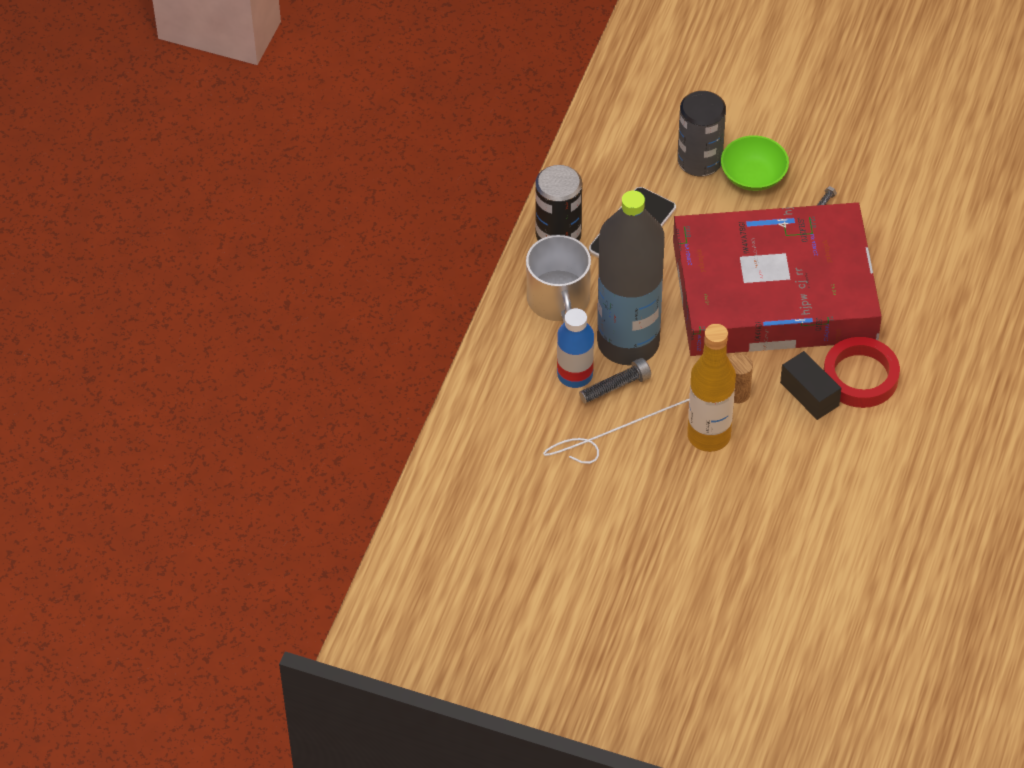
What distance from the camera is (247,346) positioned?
5522 millimetres

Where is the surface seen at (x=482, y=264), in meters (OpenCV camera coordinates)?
(-0.053, -0.214, 5.624)

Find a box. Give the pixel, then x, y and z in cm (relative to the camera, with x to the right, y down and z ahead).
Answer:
(777, 277), at (37.1, -14.9, 439.1)

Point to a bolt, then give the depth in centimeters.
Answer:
(617, 381), 433.5 centimeters

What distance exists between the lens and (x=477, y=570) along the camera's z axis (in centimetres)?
418.2

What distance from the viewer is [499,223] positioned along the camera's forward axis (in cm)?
567.9

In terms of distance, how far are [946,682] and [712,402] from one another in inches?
19.05

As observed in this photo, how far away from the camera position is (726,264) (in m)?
4.41

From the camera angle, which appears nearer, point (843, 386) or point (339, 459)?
point (843, 386)

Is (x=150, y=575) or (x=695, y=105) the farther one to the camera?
(x=150, y=575)

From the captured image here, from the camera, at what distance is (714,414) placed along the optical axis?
166.11 inches

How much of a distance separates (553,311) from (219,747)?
107.9 cm

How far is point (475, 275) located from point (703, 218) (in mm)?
1204

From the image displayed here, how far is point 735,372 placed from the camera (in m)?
4.20

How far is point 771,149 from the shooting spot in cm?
458.0

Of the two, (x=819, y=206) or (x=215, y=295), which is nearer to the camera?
(x=819, y=206)

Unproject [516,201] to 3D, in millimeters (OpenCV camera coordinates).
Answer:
(8, -332, 5709)

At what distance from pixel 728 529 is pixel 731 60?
841 mm

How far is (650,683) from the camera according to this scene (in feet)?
13.38
